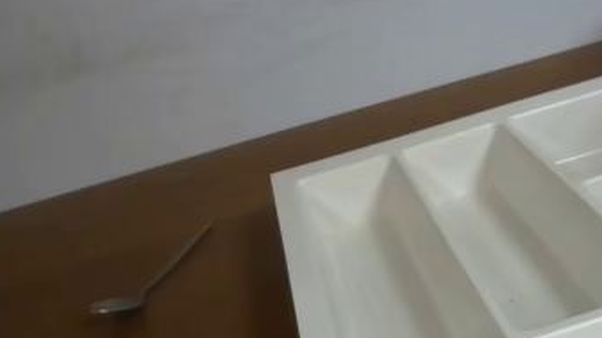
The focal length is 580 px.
Pixel (8, 16) sits 56cm from the camera.
distance from pixel (420, 92) to pixel (336, 27) is roughly 12cm
The estimated distance from pixel (100, 93) to pixel (252, 297) is 30cm.
Pixel (252, 297) appears at a camera distance of 40cm.
